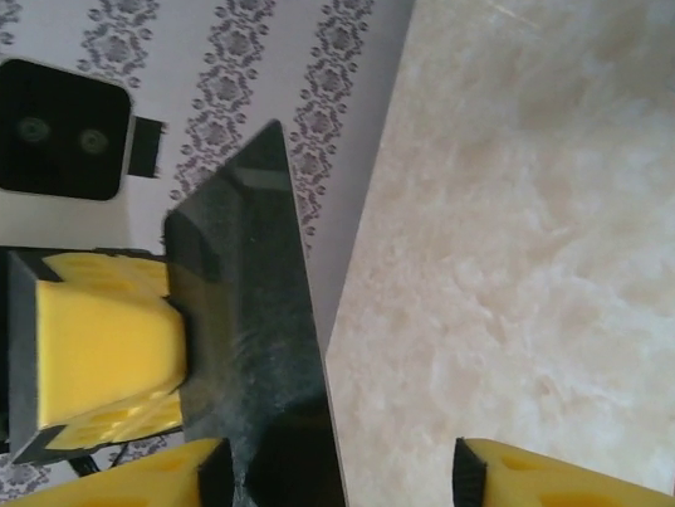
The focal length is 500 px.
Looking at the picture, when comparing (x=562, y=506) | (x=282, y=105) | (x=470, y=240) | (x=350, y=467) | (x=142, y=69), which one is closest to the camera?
(x=562, y=506)

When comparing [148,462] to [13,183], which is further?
[13,183]

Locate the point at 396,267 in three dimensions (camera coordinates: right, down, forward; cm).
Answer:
(6.4, 1.5, 54.0)

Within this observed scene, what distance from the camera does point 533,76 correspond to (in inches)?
16.00

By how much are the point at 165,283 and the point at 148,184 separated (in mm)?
534

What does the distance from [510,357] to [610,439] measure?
9.3cm

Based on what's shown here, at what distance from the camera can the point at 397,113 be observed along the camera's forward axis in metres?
0.629

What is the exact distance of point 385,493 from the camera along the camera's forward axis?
17.97 inches

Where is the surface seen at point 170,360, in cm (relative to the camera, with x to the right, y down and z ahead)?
(-3.7, 2.4, 11.0)

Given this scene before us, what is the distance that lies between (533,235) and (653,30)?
0.146 metres

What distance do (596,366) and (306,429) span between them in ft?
0.872

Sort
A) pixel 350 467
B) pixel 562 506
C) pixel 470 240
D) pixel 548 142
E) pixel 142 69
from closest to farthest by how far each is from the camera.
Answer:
1. pixel 562 506
2. pixel 548 142
3. pixel 470 240
4. pixel 350 467
5. pixel 142 69

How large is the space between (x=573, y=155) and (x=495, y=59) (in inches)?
6.28

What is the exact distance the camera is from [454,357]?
16.24 inches

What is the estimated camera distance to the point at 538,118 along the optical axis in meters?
0.389

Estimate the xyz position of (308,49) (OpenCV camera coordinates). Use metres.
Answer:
(-0.039, -0.276, 0.684)

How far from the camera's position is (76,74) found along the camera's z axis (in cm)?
16.7

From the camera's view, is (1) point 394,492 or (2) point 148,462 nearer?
(2) point 148,462

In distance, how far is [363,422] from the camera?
0.527 meters

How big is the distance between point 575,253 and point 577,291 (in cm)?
2.6

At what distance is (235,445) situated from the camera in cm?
9.6

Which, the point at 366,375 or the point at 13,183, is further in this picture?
the point at 366,375

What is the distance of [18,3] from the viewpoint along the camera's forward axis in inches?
22.01
